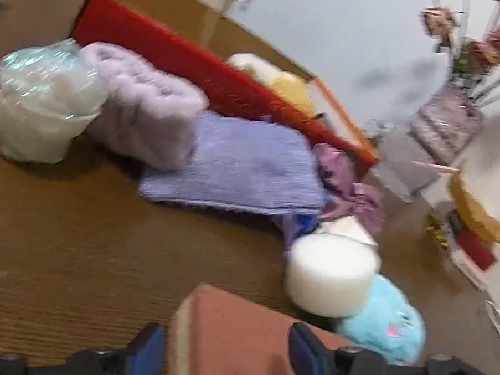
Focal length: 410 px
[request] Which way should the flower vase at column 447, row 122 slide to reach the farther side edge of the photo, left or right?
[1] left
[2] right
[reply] 1
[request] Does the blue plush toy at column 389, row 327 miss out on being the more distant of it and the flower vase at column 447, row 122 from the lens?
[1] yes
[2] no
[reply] 1
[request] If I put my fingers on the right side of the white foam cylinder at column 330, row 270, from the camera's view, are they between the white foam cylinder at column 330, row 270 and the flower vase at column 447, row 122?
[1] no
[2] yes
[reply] 2
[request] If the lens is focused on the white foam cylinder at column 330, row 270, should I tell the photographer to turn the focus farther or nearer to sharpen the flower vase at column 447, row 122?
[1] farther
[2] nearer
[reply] 1
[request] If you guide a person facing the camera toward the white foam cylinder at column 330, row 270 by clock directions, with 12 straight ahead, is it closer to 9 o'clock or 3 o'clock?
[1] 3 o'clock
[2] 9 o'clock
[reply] 2
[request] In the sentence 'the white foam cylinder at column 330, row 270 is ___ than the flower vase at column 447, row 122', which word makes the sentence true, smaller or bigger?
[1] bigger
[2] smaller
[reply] 2
